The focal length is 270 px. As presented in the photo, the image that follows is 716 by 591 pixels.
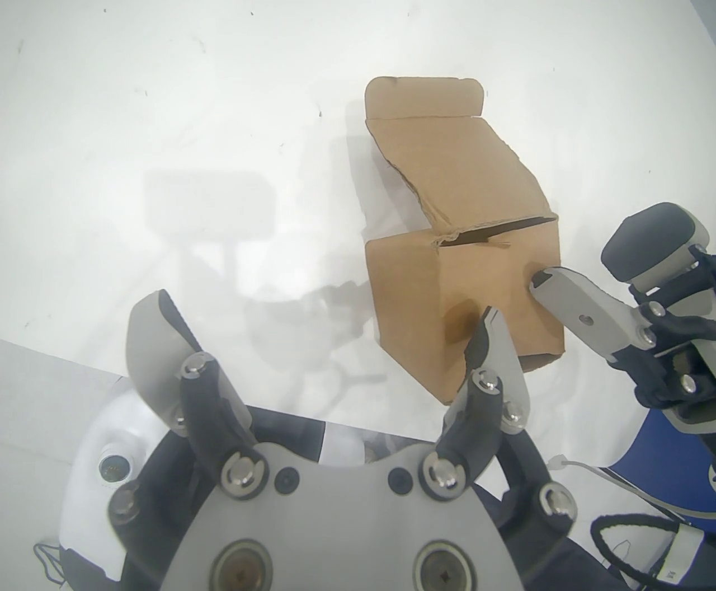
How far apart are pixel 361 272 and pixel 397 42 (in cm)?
15.7

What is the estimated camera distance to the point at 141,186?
145mm

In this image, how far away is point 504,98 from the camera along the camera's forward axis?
0.20 m

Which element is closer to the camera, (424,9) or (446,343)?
(446,343)

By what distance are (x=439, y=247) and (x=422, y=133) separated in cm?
8.3

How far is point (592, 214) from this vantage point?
0.809ft

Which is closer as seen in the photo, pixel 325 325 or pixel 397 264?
pixel 397 264

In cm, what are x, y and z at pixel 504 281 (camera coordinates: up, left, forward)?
(0.7, -7.8, 13.2)

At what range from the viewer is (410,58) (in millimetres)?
175

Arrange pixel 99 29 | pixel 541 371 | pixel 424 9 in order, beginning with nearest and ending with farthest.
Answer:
pixel 99 29, pixel 424 9, pixel 541 371

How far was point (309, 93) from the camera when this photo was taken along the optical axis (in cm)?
16.2

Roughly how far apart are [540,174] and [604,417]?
1.046 ft

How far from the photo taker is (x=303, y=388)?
19.3 cm

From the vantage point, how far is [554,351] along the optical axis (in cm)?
14.9

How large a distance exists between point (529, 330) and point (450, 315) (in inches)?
2.12

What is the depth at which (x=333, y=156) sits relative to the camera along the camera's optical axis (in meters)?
0.17

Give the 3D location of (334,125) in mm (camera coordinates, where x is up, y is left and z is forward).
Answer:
(109, 8, 169)

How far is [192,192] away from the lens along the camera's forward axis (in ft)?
0.50

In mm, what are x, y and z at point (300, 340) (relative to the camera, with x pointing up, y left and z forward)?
(-31, 33, 186)

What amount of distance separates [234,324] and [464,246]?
14.2 cm

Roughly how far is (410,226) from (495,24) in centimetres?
17.2

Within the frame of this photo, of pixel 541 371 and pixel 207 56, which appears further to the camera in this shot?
pixel 541 371

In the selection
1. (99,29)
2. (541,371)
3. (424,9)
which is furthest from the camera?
(541,371)
